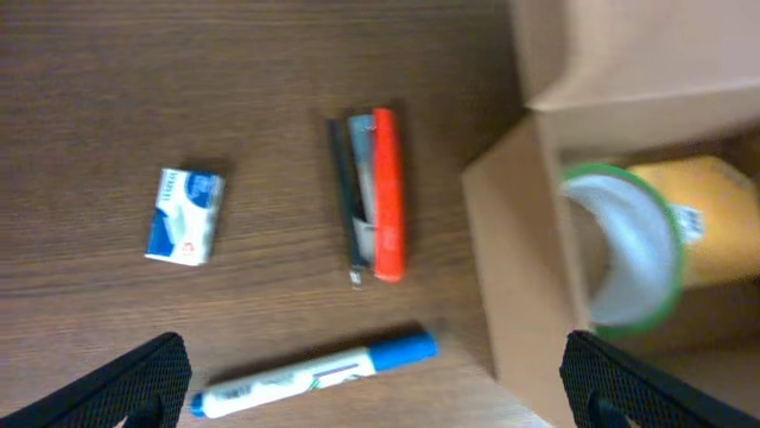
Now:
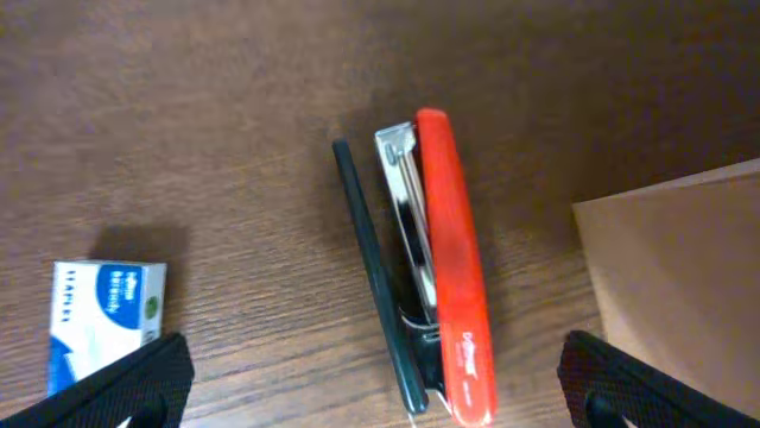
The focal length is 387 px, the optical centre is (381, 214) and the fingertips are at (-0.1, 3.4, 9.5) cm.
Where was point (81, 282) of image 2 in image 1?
[177, 180]
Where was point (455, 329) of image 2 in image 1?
[382, 228]
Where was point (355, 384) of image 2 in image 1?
[324, 263]
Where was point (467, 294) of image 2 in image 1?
[391, 210]
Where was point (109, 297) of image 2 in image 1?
[192, 190]
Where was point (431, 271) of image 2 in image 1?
[373, 196]
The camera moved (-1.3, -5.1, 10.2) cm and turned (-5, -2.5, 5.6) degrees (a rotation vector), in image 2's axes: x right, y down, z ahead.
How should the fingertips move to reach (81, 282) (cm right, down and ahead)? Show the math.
In image 1: (177, 180)
Lens distortion: small
Without the rotation = (177, 180) rotated by (5, 2.5, -5.6) degrees = (192, 166)
Disparity in y = 166 - 282 = -116 px
Pixels from centre = 166 - 214 = -48 px
Depth = (focal length * move down - pixels from centre * move ahead) / disparity = (387 * (-5.1) - (-48) * 10.2) / (-116) = (-1973.7 - (-489.6)) / (-116) = -1484.1 / (-116) = 12.8 cm
Right of the camera: about -10.1 cm
Down from the camera: about 2.3 cm
Offset = (right, down, depth) - fingertips = (-10.1, 2.3, 12.8) - (-0.1, 3.4, 9.5) = (-10.0, -1.1, 3.3) cm
Is that point where the fingertips would close? no
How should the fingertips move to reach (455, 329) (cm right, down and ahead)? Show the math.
In image 1: (382, 228)
Lens distortion: small
Without the rotation = (382, 228) rotated by (5, 2.5, -5.6) degrees = (399, 193)
Disparity in y = 193 - 329 = -136 px
Pixels from centre = 193 - 214 = -21 px
Depth = (focal length * move down - pixels from centre * move ahead) / disparity = (387 * (-5.1) - (-21) * 10.2) / (-136) = (-1973.7 - (-214.2)) / (-136) = -1759.5 / (-136) = 12.9 cm
Right of the camera = (x - centre x) * depth / focal length = (455 - 381) * 12.9 / 387 = 2.5 cm
Down from the camera = (y - centre y) * depth / focal length = (329 - 214) * 12.9 / 387 = 3.8 cm
Offset = (right, down, depth) - fingertips = (2.5, 3.8, 12.9) - (-0.1, 3.4, 9.5) = (2.6, 0.4, 3.4) cm
Is that point where the fingertips would close? no
